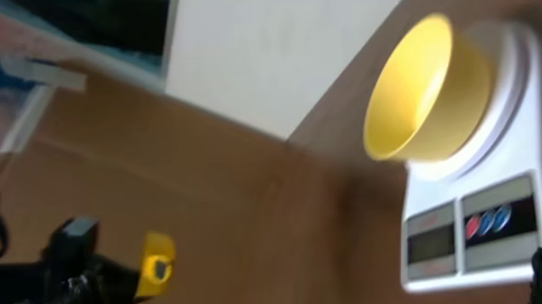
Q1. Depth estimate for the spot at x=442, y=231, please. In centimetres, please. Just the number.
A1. 31.9

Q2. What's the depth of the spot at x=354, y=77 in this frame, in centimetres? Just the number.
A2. 75.8

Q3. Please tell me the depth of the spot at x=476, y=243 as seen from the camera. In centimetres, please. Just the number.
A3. 28.0

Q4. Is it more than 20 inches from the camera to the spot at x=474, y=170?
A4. no

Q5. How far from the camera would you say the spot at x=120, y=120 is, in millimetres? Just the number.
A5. 1086

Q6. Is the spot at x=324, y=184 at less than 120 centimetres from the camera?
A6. yes

